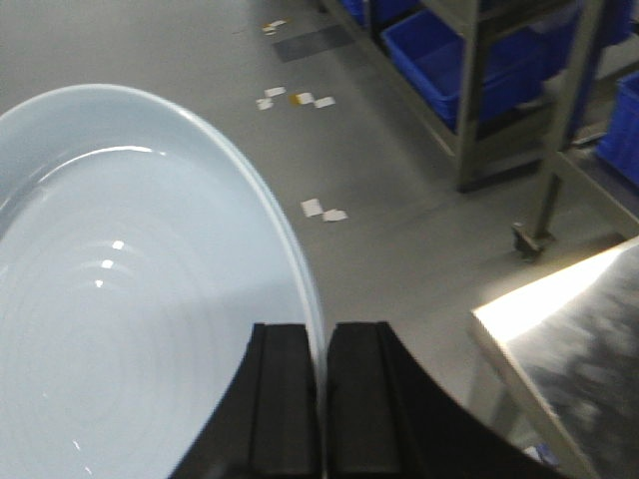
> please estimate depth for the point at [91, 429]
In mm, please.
around 164 millimetres
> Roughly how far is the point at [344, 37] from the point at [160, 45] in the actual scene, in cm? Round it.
around 86 centimetres
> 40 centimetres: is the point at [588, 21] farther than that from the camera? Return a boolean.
true
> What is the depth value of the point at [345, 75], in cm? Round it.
around 192 centimetres
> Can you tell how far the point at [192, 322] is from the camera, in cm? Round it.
around 16 centimetres
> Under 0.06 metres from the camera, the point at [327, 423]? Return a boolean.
false
